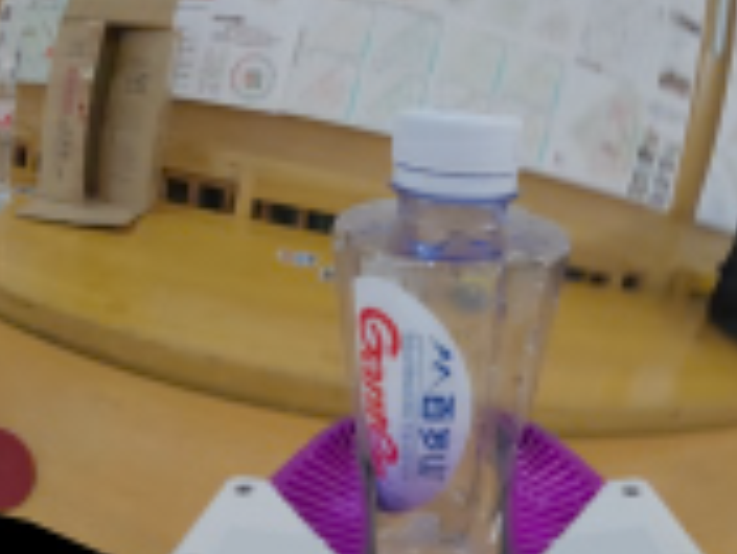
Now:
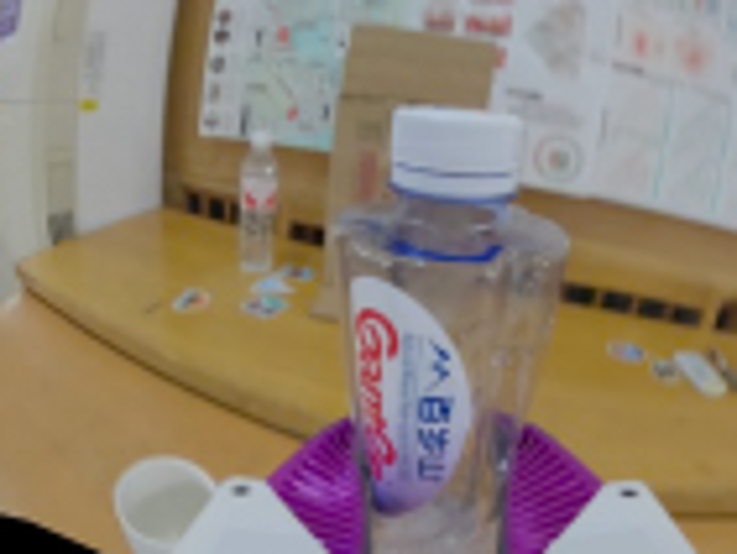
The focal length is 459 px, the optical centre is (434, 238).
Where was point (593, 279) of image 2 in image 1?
[295, 200]
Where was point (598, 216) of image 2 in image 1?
[294, 135]
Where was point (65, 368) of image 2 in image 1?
out of view
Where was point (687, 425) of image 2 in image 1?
[332, 318]
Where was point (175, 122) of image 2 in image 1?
out of view
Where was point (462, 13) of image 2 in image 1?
out of view
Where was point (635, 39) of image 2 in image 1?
out of view
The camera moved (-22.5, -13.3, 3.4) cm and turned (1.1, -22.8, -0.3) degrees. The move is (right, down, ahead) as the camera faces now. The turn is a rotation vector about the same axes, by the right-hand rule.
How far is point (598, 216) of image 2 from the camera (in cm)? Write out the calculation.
Match in image 1: (294, 135)
Lens distortion: too large to triangulate
Depth ≈ 79.8 cm
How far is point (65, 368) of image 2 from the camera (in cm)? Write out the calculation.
Match in image 1: out of view, so can't triangulate
Depth ≈ 43.2 cm
